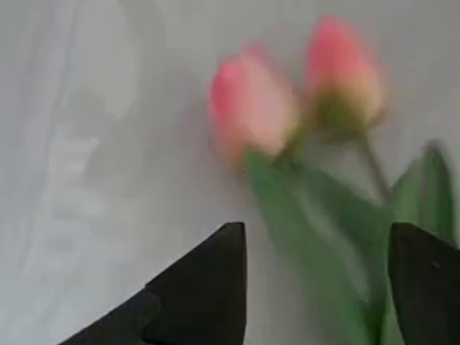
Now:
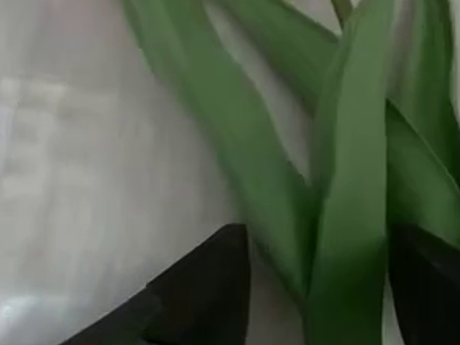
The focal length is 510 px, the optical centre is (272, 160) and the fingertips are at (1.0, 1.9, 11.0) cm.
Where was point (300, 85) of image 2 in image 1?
[360, 238]
